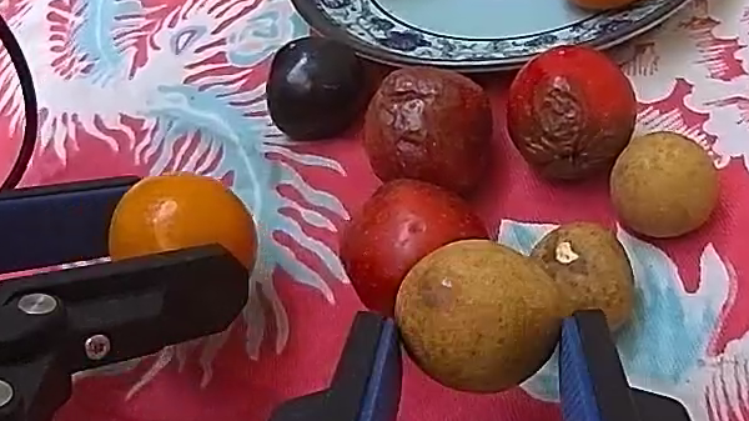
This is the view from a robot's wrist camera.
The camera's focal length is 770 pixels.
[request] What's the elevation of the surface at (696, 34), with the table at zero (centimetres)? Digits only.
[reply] 0
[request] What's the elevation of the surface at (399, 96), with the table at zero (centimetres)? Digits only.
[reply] 3
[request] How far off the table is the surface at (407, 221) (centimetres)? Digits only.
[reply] 3
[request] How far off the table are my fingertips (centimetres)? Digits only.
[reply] 3
